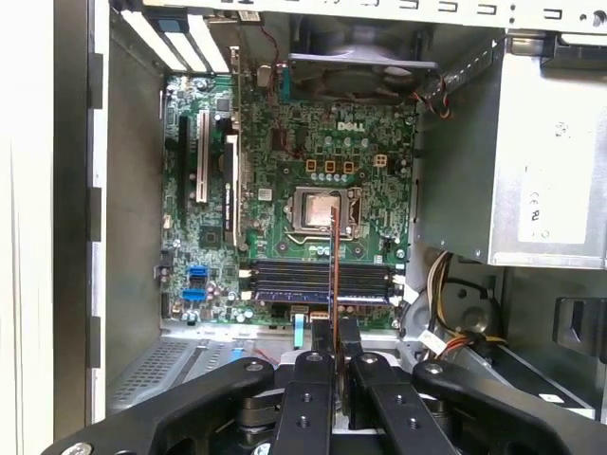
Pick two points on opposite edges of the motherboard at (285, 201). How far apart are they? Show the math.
Actual size ≈ 24.3 cm
Edge pixels: (163, 196), (408, 208)
Size in pixels = sqrt((408 - 163)^2 + (208 - 196)^2) = 245 px
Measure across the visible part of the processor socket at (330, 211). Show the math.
Actual size ≈ 7.3 cm
Edge pixels: (285, 210), (359, 213)
Size in pixels = sqrt((359 - 285)^2 + (213 - 210)^2) = 74 px
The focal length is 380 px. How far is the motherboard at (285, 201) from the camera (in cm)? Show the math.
Depth = focal length * actual size / size in pixels = 380 * 24.3 / 245 = 37.7 cm
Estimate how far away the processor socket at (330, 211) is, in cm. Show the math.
Depth = focal length * actual size / size in pixels = 380 * 7.3 / 74 = 37.5 cm
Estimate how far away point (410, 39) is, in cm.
22.9
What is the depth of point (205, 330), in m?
0.391
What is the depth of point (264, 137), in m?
0.368
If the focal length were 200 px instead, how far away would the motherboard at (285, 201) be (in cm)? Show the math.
Depth = focal length * actual size / size in pixels = 200 * 24.3 / 245 = 19.8 cm
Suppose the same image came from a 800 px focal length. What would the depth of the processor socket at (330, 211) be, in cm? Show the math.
Depth = focal length * actual size / size in pixels = 800 * 7.3 / 74 = 78.9 cm
